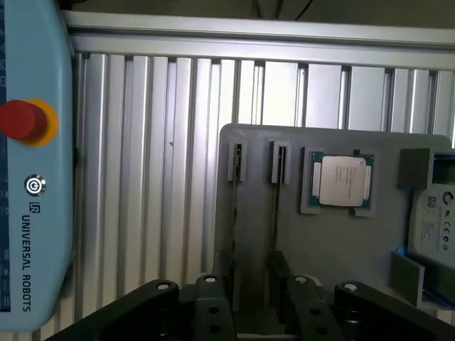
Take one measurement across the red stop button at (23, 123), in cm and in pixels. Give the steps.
Actual size ≈ 2.7 cm
Edge pixels: (23, 101), (23, 139)
Apparent size = 139 - 101 = 38 px
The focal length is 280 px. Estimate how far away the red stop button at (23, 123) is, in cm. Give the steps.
Depth = focal length * actual size / apparent size = 280 * 2.7 / 38 = 19.9 cm
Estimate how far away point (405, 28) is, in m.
0.25
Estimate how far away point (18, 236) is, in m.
0.22
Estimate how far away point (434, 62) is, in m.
0.25
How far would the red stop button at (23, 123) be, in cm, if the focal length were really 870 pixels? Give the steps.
Depth = focal length * actual size / apparent size = 870 * 2.7 / 38 = 61.8 cm
